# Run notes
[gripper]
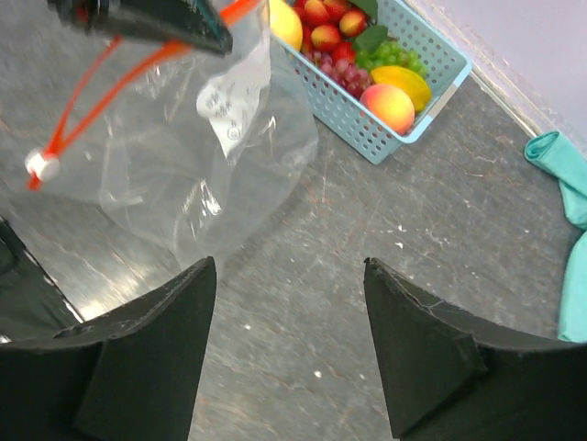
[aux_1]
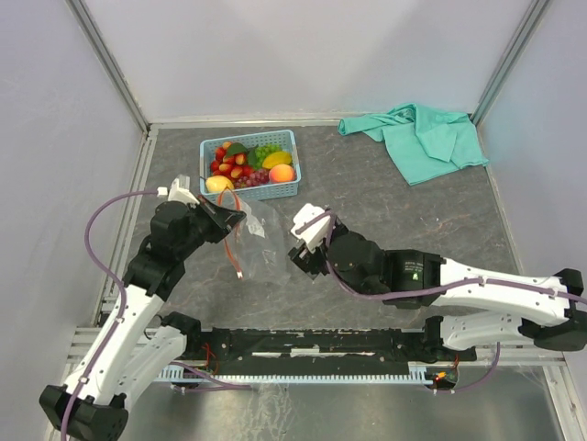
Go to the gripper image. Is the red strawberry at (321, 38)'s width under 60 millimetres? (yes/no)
yes
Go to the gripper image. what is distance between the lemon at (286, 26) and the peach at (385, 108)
The actual distance between the lemon at (286, 26) and the peach at (385, 108) is close to 174 millimetres.
